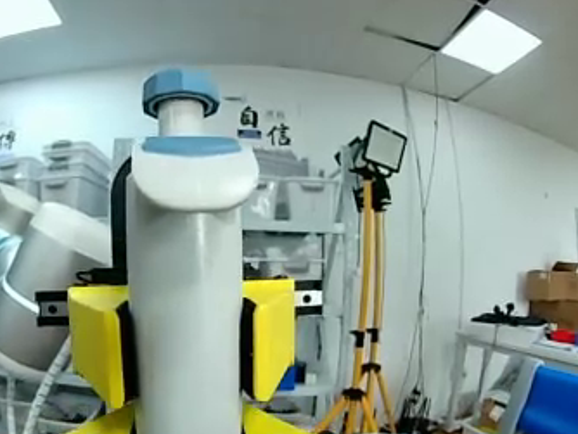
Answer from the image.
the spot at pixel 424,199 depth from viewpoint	2.7 m
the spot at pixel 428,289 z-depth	2.6 m
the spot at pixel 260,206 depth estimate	1.9 m
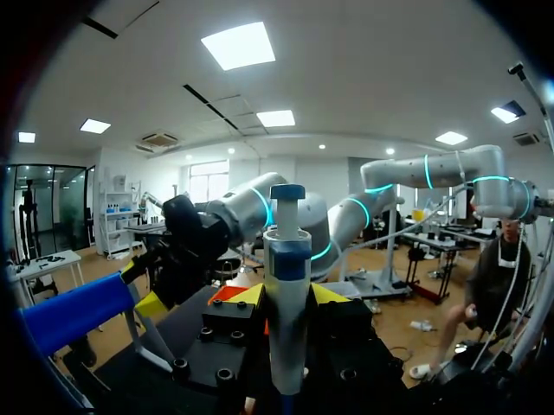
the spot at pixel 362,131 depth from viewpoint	3.3 m
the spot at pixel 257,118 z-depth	2.9 m
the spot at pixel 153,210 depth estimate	3.2 m
